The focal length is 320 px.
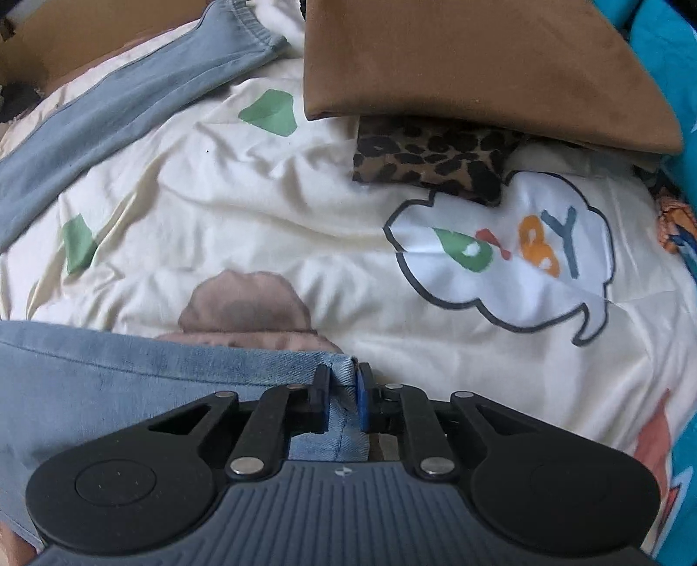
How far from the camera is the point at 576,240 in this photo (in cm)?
18.4

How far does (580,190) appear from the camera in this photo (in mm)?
187

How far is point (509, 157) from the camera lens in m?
0.193

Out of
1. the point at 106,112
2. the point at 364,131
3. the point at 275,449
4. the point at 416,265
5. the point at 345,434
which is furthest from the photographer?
the point at 106,112

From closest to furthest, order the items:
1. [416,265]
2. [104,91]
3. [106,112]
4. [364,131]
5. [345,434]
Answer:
[345,434]
[416,265]
[364,131]
[106,112]
[104,91]

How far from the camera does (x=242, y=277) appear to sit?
17.9 cm

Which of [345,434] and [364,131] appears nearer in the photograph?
[345,434]

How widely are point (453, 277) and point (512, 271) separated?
3.6 cm

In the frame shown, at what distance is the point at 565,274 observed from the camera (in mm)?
182

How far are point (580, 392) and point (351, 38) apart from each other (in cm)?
25.4

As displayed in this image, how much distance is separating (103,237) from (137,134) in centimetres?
11.1

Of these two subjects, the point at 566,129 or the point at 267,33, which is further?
the point at 267,33

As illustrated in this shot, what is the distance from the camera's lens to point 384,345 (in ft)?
0.564

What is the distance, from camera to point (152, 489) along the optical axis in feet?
0.140

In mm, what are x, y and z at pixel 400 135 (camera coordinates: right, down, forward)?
(35, -104, 195)

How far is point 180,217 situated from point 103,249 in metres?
0.076

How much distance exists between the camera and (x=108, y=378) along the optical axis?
140 millimetres

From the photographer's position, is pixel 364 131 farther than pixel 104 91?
No

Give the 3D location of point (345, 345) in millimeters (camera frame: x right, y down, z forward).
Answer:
(0, 28, 173)

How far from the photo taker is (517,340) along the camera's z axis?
0.161 m

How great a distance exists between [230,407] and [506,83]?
0.685 ft

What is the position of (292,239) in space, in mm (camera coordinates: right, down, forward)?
(-32, -32, 191)
